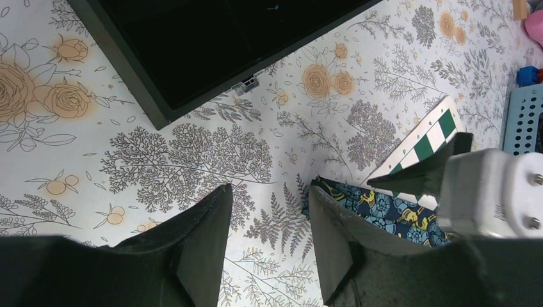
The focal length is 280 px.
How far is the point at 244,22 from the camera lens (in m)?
0.241

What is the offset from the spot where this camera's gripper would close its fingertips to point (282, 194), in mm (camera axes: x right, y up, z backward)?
(13, -23, -152)

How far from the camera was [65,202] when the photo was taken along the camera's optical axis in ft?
0.689

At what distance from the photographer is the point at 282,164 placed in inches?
11.80

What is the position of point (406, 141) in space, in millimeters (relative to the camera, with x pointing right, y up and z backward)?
(192, 21, -395)

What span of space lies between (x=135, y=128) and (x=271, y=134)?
13.0cm

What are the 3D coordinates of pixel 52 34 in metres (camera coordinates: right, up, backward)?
(-0.165, 0.091, -0.204)

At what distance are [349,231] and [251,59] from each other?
0.528 ft

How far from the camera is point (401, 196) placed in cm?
39.2

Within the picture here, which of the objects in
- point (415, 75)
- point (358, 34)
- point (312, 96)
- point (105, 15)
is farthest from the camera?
point (415, 75)

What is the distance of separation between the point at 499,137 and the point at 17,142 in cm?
70.7

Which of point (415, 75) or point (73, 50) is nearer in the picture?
point (73, 50)

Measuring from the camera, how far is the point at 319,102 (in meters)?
0.322

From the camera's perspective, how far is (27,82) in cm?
19.8

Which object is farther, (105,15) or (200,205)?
(105,15)

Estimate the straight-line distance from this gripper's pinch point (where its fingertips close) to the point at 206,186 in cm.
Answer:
12.8

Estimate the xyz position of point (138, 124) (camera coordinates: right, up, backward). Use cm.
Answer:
(-11.4, 2.7, -23.2)

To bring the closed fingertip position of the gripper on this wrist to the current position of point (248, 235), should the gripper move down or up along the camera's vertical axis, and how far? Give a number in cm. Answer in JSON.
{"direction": "down", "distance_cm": 6.3}

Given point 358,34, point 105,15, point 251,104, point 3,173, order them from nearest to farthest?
1. point 105,15
2. point 3,173
3. point 251,104
4. point 358,34

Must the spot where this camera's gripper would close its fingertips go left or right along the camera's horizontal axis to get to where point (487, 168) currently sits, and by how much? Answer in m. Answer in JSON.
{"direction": "right", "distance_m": 0.096}

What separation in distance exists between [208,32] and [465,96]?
462 mm

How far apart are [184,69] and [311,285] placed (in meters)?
0.271

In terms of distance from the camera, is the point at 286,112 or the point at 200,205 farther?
the point at 286,112

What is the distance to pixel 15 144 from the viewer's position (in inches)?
7.70

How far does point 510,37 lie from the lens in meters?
0.542

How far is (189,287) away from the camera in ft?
0.247

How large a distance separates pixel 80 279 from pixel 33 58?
9.27 inches
